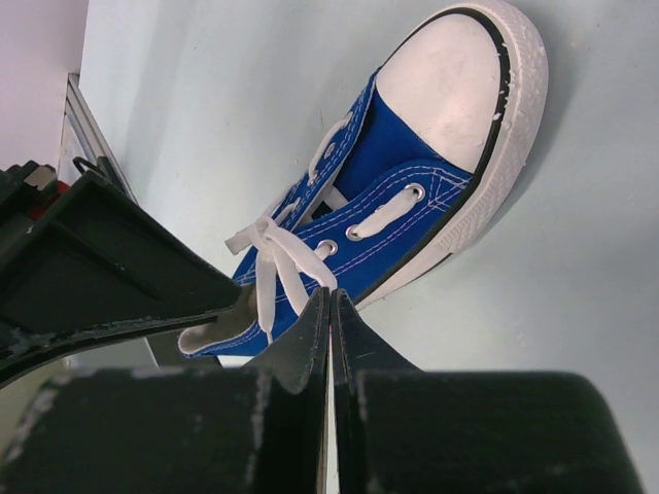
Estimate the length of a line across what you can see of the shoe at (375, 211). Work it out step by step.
Physical size: about 22.4 cm
Edges: (250, 355), (535, 29)
Apparent size = sqrt((535 - 250)^2 + (355 - 29)^2) = 433 px
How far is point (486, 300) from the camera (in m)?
0.200
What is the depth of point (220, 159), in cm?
35.8
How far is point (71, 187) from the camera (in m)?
0.147
